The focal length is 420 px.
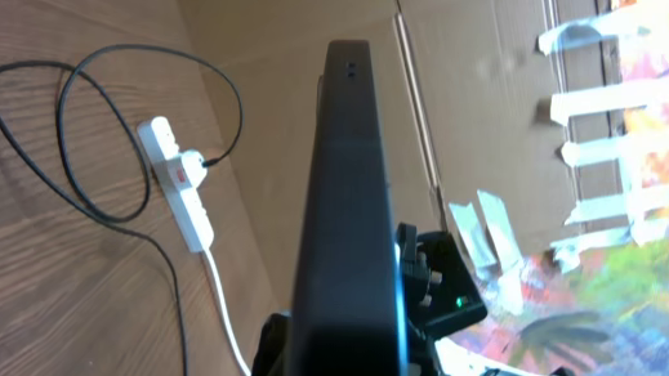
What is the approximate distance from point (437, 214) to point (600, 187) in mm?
366

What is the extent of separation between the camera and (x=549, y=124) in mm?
925

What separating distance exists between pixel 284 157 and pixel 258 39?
0.260 m

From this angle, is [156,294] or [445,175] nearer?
[156,294]

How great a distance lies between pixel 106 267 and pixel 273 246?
57.7 cm

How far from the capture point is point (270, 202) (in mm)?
973

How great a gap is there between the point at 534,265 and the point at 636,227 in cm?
24.0

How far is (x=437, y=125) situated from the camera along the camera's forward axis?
0.931 meters

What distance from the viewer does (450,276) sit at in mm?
290

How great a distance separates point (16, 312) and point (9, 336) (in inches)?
0.75

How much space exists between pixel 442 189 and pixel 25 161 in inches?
31.34

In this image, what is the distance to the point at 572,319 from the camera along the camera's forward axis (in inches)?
40.54

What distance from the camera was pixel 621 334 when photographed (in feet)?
3.386

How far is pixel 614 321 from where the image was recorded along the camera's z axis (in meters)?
1.026

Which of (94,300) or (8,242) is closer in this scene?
(8,242)

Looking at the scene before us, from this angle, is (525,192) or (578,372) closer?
(525,192)

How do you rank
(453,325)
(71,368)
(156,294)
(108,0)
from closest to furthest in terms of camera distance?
(453,325) → (71,368) → (156,294) → (108,0)

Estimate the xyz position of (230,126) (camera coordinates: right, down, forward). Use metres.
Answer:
(-0.237, -0.138, 0.947)

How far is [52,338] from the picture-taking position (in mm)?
333

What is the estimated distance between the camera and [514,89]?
0.909 meters

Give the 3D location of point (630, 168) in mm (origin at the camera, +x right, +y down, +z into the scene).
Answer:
(658, -44, 942)

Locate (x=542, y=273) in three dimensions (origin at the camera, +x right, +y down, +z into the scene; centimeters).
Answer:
(49.6, 20.6, 100.5)

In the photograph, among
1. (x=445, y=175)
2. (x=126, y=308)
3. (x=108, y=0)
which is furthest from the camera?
(x=445, y=175)
